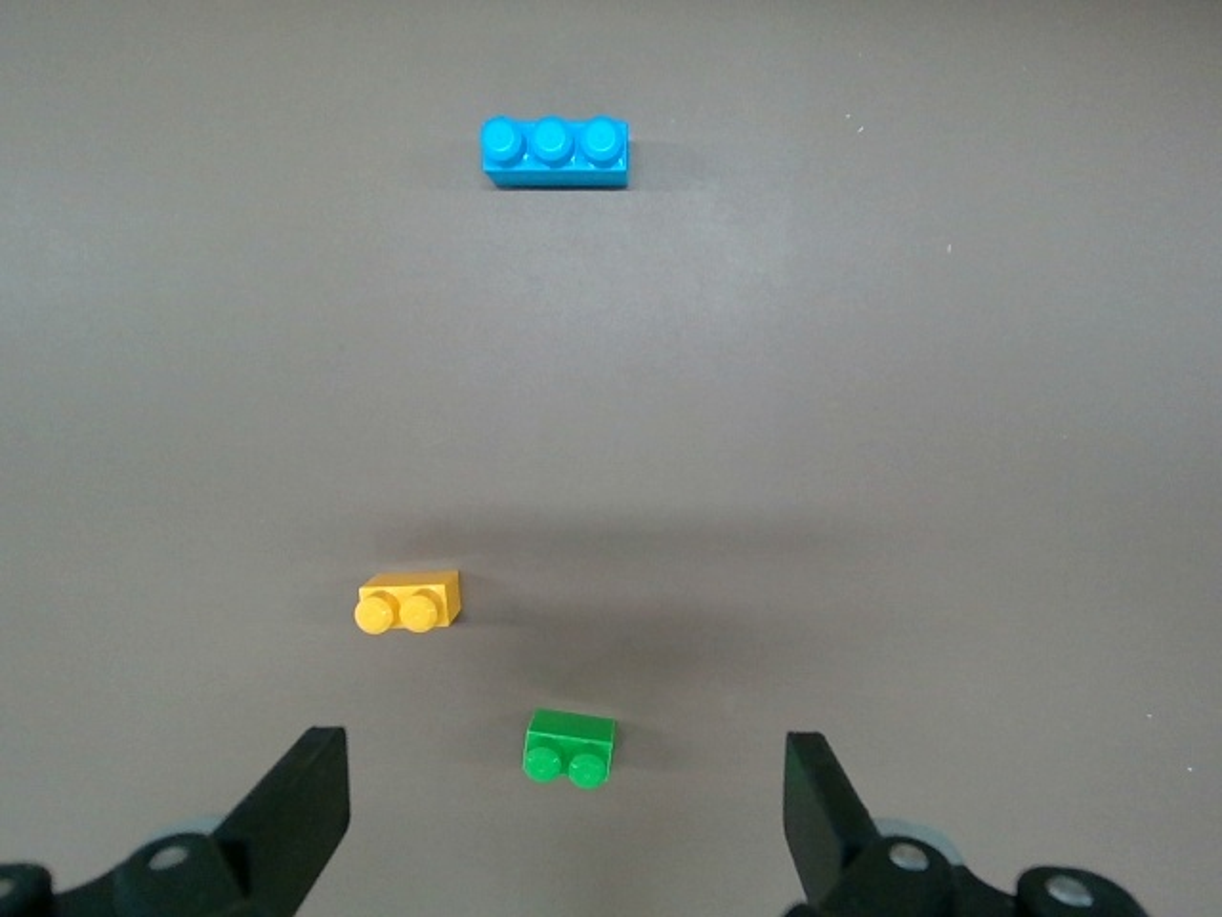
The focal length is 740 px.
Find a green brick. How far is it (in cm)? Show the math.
Position in the image: (571, 747)
Edge pixels: (523, 742), (614, 756)
Size in the image = sqrt((614 - 523)**2 + (756 - 742)**2) = 92 px
Real size ~ 6.6 cm
Depth = focal length * real size / size in the image = 740 * 6.6 / 92 = 53.1 cm
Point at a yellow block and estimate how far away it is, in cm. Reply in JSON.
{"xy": [411, 602], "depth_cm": 50.2}
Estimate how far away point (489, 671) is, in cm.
56.5
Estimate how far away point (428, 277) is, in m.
0.53
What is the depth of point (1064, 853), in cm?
57.0
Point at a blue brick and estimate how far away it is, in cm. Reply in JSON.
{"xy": [554, 151], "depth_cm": 46.3}
